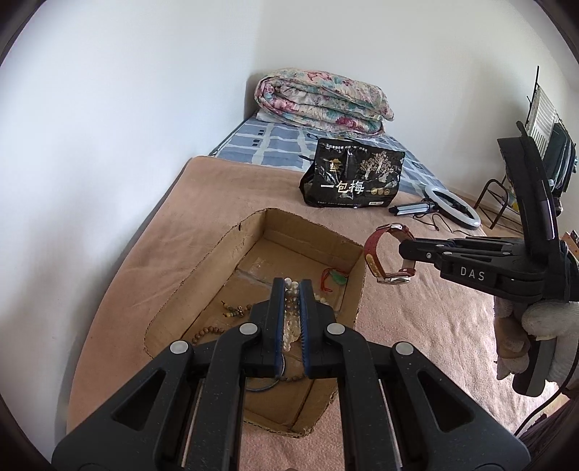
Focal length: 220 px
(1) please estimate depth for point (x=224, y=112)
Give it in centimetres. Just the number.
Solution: 72
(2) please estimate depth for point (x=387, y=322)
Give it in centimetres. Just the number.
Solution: 28
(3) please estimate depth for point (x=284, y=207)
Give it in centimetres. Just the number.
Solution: 46
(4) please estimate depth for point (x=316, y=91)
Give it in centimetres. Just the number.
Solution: 95
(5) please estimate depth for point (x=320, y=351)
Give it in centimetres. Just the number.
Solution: 7
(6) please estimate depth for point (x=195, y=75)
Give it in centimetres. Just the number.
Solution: 41
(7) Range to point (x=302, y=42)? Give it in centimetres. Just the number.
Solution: 112
